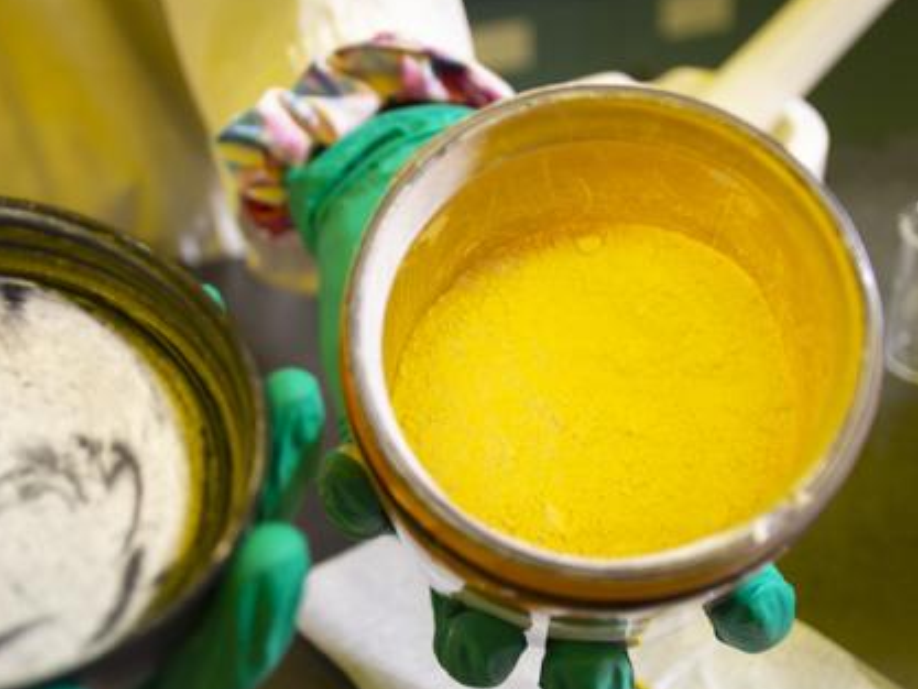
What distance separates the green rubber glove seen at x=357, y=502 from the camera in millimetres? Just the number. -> 370
